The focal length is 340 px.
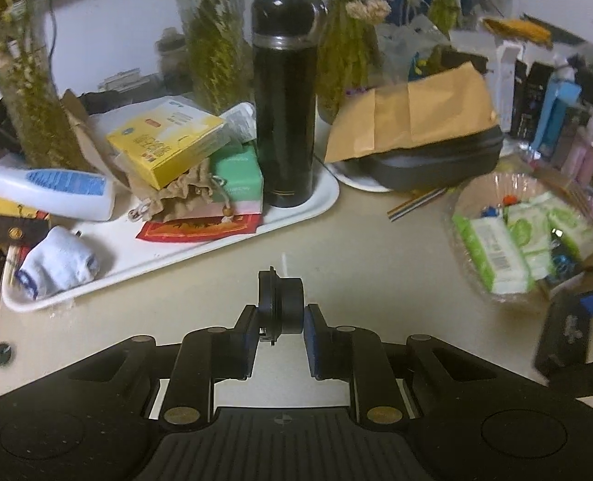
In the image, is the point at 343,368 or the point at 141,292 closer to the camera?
the point at 343,368

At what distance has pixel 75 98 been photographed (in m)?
0.390

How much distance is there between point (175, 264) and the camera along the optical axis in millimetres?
343

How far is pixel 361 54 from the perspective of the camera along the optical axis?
0.480 metres

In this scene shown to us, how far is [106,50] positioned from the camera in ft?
2.289

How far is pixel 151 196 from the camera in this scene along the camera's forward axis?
30.6 centimetres

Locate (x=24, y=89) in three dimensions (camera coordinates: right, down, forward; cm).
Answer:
(-33.0, -18.5, 28.9)

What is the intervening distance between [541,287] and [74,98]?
25.22 inches

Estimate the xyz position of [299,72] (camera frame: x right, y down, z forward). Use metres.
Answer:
(0.004, -0.159, 0.297)

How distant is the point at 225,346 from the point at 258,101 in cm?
28.4

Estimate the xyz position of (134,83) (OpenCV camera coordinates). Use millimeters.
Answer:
(-377, -369, 680)

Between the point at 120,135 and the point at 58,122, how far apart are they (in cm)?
12.0

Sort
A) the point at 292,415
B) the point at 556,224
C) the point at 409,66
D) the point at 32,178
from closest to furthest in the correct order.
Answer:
the point at 292,415, the point at 32,178, the point at 556,224, the point at 409,66

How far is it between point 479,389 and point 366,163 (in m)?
0.365

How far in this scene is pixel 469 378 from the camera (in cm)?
7.3

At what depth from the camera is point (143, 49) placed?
29.14 inches

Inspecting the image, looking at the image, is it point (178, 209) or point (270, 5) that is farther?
point (178, 209)

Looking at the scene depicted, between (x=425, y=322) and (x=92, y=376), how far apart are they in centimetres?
28.6

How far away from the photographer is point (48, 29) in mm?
588

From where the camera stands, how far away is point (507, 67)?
1.460 ft

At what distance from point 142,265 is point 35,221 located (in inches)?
6.24

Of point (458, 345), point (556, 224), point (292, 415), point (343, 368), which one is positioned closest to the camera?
point (292, 415)
